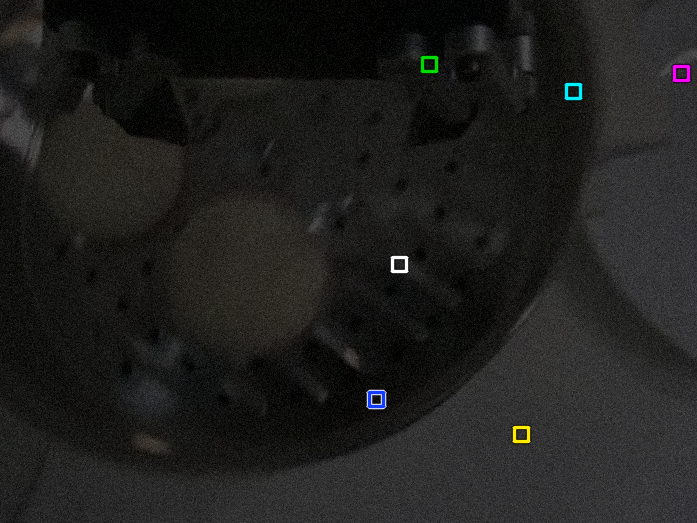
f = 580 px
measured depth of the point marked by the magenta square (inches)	17.7
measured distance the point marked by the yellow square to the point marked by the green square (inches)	12.1
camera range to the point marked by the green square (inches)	5.9
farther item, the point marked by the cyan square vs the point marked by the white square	point marked by the white square
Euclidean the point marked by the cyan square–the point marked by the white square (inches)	4.4
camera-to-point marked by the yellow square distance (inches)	15.4
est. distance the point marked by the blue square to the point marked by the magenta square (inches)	14.2
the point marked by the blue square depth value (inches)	10.7
